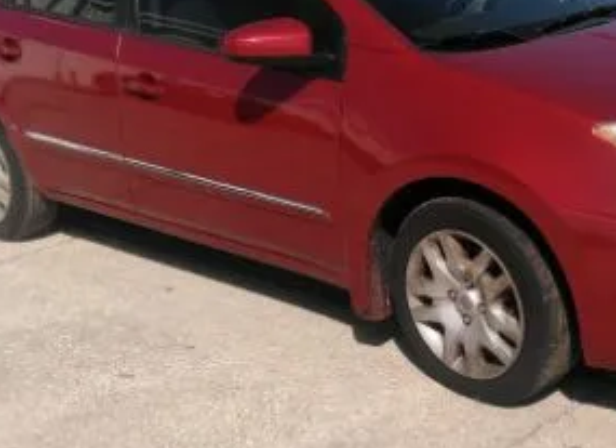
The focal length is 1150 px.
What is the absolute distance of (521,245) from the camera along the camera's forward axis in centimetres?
331

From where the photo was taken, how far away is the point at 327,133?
12.5 ft

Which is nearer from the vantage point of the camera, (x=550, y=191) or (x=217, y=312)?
(x=550, y=191)

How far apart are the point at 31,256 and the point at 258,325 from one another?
156 cm

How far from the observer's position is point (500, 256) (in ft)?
11.1

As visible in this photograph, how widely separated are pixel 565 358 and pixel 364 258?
2.55ft

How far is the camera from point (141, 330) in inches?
178

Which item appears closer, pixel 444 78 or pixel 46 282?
pixel 444 78

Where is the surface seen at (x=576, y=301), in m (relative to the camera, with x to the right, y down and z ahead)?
(0.77, 0.22, 3.27)

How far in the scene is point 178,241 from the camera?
18.1ft

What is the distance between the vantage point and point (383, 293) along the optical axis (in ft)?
12.7

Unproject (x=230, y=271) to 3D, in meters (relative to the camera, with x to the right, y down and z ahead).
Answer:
(-0.33, 0.20, 5.03)

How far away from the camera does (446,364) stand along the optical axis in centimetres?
374

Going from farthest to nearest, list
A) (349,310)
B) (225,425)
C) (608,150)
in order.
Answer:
1. (349,310)
2. (225,425)
3. (608,150)

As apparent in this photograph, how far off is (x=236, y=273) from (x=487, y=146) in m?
1.91

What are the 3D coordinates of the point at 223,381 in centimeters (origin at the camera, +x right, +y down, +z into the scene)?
(-28, 54, 401)

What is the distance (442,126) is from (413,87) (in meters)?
0.18

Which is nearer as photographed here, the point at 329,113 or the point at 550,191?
the point at 550,191

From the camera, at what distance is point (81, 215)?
6055mm

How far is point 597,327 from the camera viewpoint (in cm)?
326

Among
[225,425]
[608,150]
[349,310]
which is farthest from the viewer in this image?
[349,310]

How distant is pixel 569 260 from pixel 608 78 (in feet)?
1.95

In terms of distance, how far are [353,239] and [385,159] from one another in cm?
35
